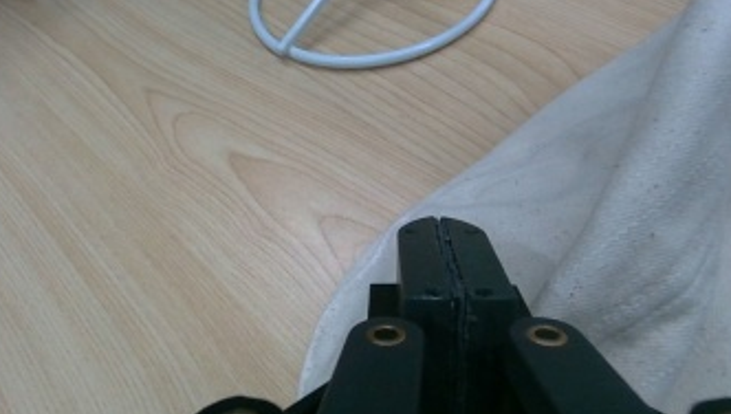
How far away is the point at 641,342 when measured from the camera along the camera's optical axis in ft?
0.424

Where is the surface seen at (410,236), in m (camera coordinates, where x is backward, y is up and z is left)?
(-0.108, -0.007, -0.010)

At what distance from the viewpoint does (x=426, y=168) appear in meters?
0.194

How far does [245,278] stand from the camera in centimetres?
18.0

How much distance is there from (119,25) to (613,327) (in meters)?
0.298

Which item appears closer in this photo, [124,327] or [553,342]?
[553,342]

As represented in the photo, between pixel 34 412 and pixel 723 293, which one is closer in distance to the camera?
pixel 723 293

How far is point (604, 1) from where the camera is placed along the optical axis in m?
0.229

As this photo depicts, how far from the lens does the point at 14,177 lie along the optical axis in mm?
232

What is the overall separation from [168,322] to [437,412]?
0.419 ft

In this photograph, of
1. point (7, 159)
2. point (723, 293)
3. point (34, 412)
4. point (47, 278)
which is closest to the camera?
point (723, 293)

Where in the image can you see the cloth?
(703, 183)

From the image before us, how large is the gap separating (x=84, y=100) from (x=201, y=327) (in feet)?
0.501

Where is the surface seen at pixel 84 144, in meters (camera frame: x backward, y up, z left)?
(-0.237, 0.030, 0.133)

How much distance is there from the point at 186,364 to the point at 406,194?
0.328 feet

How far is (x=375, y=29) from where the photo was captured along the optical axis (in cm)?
24.6

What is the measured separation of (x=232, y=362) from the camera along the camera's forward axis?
16.3cm

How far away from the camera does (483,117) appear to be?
0.203 meters
